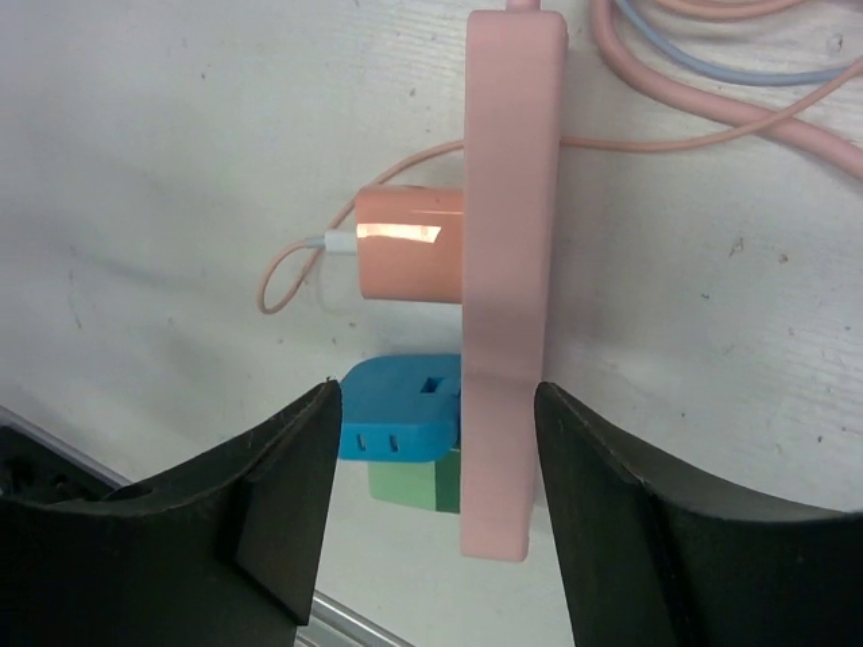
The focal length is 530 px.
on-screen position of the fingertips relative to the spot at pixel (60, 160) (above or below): below
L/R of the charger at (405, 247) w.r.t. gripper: left
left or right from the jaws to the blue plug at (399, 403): left
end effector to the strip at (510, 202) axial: 5.3 cm
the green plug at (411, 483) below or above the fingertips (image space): below
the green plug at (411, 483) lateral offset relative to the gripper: left 1.2 cm
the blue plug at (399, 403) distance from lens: 20.8 cm
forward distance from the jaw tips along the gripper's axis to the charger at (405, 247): 5.9 cm
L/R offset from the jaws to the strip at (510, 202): right 2.2 cm
